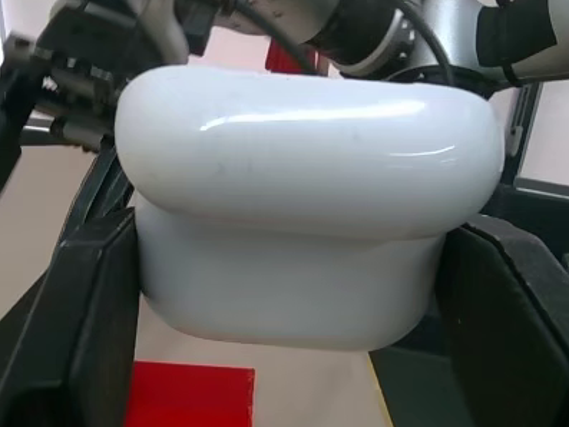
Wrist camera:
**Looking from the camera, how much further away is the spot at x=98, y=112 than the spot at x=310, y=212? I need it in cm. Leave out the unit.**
14.7

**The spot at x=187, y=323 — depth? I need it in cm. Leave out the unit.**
9.5

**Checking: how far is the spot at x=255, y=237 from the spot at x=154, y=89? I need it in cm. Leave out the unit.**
2.7

